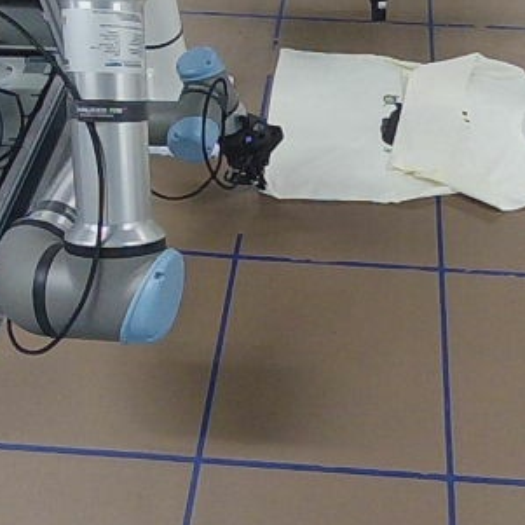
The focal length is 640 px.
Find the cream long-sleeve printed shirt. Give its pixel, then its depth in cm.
(354, 126), 146.7 cm
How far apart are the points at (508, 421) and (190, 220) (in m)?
0.71
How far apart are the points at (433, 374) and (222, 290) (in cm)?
41.9
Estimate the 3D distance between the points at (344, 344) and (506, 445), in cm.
31.8
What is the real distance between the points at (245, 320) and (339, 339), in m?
0.18
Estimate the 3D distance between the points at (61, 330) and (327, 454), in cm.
47.1
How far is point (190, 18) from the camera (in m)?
1.70
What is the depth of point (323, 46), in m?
1.65
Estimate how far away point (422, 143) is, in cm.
144.0
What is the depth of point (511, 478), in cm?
100.7
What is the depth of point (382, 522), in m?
0.97
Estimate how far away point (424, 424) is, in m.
1.06
